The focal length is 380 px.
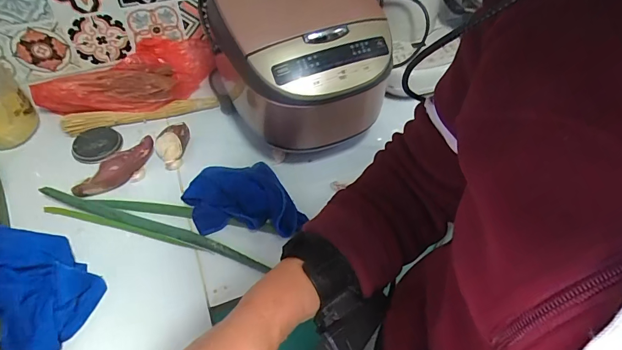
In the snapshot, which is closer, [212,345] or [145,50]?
[212,345]

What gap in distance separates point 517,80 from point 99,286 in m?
0.551

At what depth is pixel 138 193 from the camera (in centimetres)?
62.2

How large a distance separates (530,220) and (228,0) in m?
0.509

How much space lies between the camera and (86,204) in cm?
59.6

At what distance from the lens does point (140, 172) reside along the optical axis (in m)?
0.648

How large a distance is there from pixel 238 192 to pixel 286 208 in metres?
0.077

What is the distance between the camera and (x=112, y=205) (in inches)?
23.61

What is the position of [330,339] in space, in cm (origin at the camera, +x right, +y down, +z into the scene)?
(1.5, 12.3, 28.7)

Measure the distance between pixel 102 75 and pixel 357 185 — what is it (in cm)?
61.1

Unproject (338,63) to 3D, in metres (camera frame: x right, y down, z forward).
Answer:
(0.039, -0.157, 0.540)

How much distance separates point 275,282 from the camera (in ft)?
0.945

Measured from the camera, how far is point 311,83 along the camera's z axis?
0.529 meters

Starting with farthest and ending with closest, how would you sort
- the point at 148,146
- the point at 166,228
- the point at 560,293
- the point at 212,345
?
the point at 148,146 > the point at 166,228 > the point at 212,345 > the point at 560,293

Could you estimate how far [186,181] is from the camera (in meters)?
0.652

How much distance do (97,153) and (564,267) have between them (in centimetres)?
71.1

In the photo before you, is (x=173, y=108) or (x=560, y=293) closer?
(x=560, y=293)

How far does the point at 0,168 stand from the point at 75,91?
0.202 metres

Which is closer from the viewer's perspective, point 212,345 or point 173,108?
point 212,345

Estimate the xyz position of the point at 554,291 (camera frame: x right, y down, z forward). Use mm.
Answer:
(95, 45, 149)

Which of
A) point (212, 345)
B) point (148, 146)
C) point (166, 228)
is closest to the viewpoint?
point (212, 345)

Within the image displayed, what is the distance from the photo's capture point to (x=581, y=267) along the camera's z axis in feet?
0.486

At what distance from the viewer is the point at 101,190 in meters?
0.616
